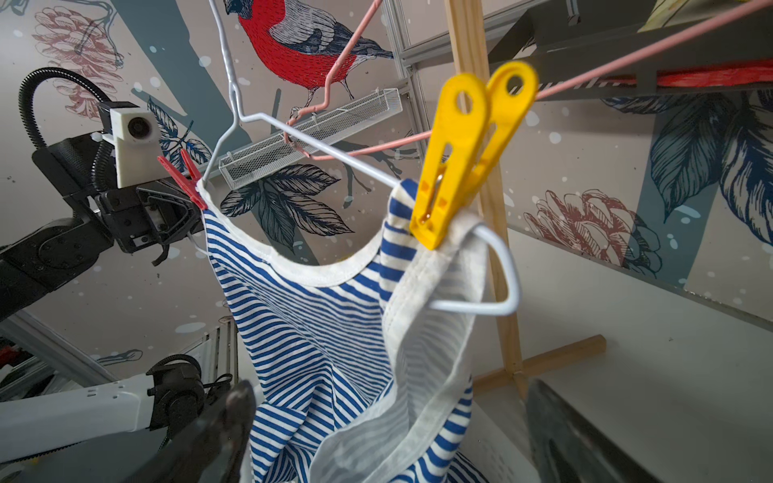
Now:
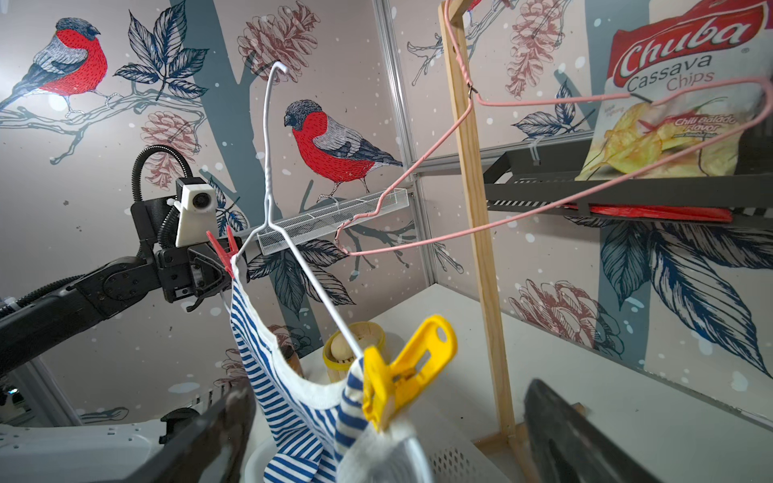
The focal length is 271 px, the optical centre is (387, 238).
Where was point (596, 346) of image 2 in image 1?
[626, 264]
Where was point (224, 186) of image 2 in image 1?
[170, 108]
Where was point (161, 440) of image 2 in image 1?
[149, 392]
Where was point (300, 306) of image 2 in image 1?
[293, 240]
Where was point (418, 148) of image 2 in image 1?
[411, 28]
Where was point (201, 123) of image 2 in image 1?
[113, 21]
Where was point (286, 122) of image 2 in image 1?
[228, 7]
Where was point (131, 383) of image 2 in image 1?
[135, 329]
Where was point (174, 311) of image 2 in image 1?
[156, 258]
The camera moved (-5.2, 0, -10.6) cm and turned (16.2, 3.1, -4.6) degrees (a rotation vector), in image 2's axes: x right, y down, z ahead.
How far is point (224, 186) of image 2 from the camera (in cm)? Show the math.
Same point in image 1: (170, 108)
Lens distortion: small, but non-square pixels can throw off triangulation
Depth by eye ≈ 71.3 cm
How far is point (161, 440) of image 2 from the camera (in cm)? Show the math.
Same point in image 1: (149, 392)
Lens distortion: small, but non-square pixels can throw off triangulation
Depth by eye ≈ 43.0 cm
